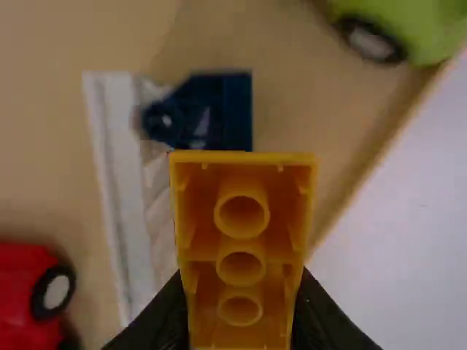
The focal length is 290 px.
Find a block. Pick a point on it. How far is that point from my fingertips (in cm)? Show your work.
Where the fingertips would meet: at (241, 281), depth ≈ 9.5 cm
Block: at (242, 203), depth ≈ 7.3 cm
Ahead = object depth − fingertip depth = 7.3 − 9.5 = -2.2 cm
Right of the fingertips ≈ 0.0 cm
Down from the fingertips ≈ -2.8 cm
Total distance = √(ahead² + right² + down²) = √((-2.2)² + 0.0² + (-2.8)²) = 3.6 cm
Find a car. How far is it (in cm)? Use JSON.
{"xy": [38, 284], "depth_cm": 13.4}
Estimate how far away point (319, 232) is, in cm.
12.9
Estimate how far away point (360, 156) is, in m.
0.117
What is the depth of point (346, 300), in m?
0.140
